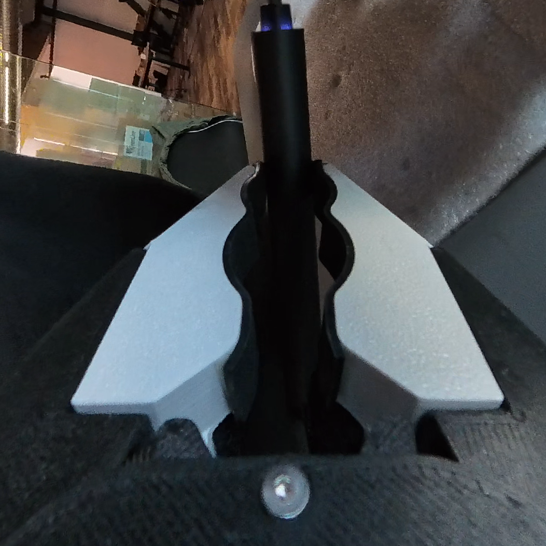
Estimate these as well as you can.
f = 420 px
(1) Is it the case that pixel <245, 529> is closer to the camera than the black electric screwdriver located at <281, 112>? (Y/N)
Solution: Y.
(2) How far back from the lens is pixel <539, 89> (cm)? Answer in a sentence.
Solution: In this image, the depth of pixel <539, 89> is roughly 11.6 centimeters.
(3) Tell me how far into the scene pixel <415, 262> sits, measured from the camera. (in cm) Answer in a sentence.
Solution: The distance between the lens and pixel <415, 262> is 9.0 centimeters.
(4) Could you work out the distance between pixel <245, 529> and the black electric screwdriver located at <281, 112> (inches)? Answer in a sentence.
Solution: distance from pixel <245, 529> to the black electric screwdriver located at <281, 112> is roughly 4.1 inches
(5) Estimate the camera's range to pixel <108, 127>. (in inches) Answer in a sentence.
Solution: In camera coordinates, pixel <108, 127> has a depth of 126.5 inches.
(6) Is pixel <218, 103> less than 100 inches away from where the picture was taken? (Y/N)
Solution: N.
